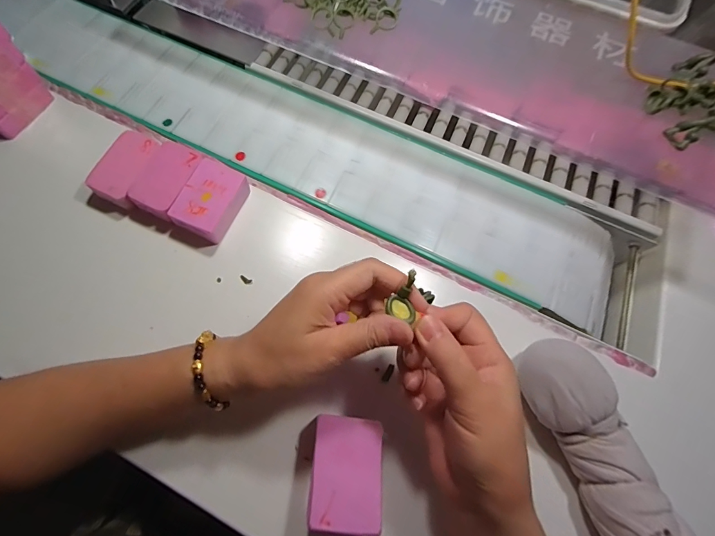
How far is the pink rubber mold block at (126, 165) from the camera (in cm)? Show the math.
Edge pixels: (135, 130), (104, 200)
Actual size ≈ 7.6 cm
Apparent size = √((135 - 104)² + (200 - 130)²) = 77 px
Focal length ≈ 370 px
Depth = focal length · actual size / apparent size = 370 · 7.6 / 77 = 36.5 cm
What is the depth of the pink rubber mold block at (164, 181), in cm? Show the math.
Edge pixels: (180, 143), (146, 211)
Actual size ≈ 7.5 cm
Apparent size = √((180 - 146)² + (211 - 143)²) = 76 px
Depth = focal length · actual size / apparent size = 370 · 7.5 / 76 = 36.5 cm
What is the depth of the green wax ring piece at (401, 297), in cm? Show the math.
Edge pixels: (410, 270), (411, 325)
Actual size ≈ 3.5 cm
Apparent size = √((411 - 410)² + (325 - 270)²) = 55 px
Depth = focal length · actual size / apparent size = 370 · 3.5 / 55 = 23.5 cm
